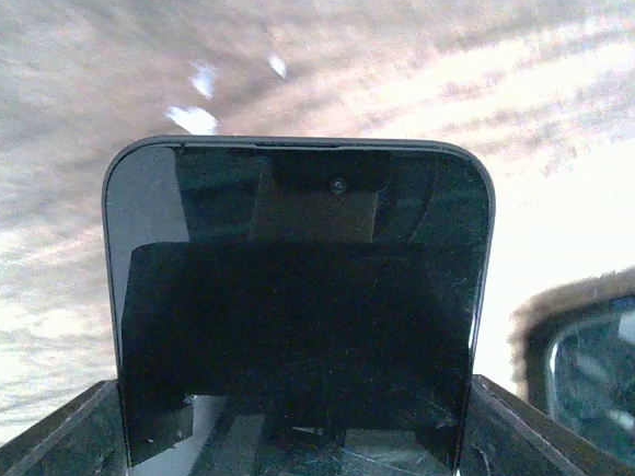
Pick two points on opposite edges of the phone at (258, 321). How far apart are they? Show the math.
True size ≈ 6.9 cm
Endpoints: (113, 321), (477, 321)
Size in pixels = 477 − 113 = 364 px
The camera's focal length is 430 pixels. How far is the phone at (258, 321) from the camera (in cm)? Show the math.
Depth = focal length × true size ÷ size in pixels = 430 × 6.9 ÷ 364 = 8.2 cm
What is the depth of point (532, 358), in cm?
16.9
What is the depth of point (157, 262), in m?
0.079
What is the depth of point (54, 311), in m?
0.148
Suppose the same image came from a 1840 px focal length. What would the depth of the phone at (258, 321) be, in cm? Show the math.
Depth = focal length × true size ÷ size in pixels = 1840 × 6.9 ÷ 364 = 34.9 cm
